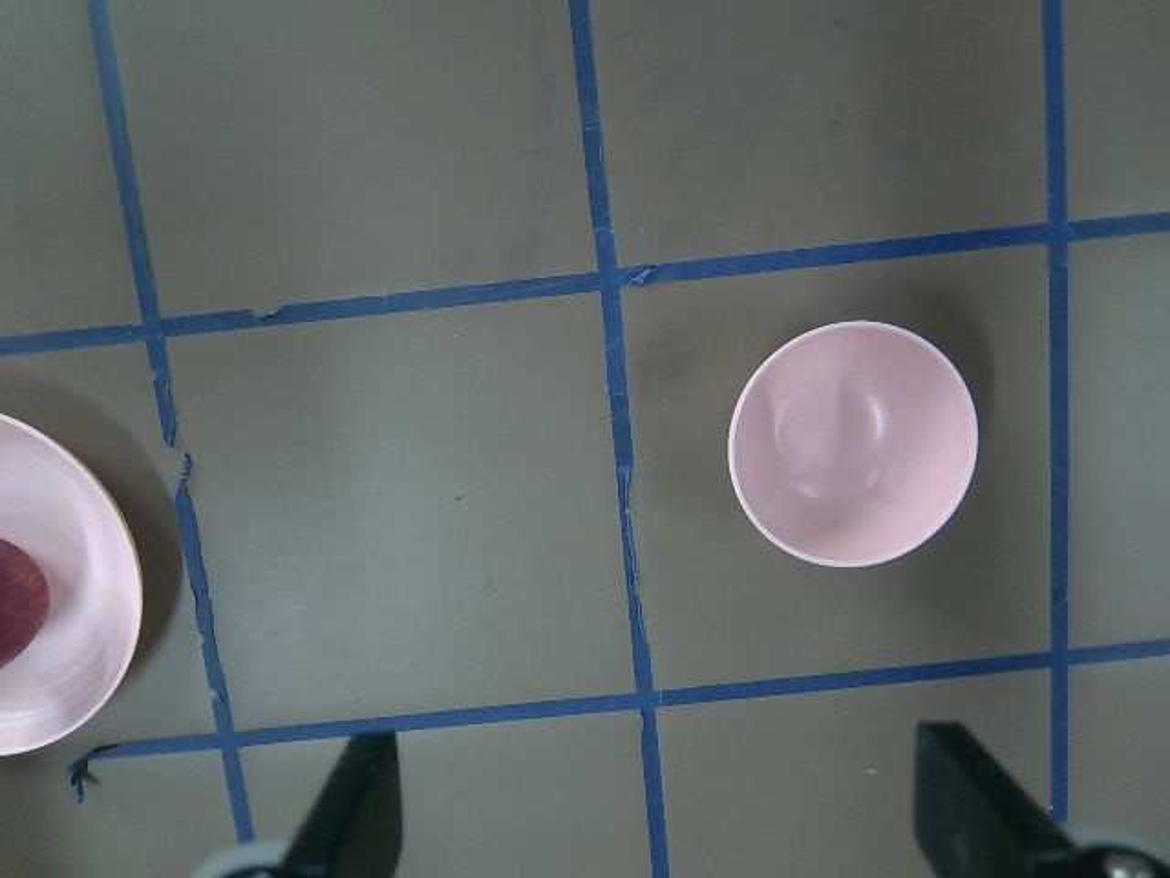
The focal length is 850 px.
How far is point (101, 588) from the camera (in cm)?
46.2
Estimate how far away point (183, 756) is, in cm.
48.9
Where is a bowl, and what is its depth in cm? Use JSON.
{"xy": [854, 428], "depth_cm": 45.1}
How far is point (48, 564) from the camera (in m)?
0.462
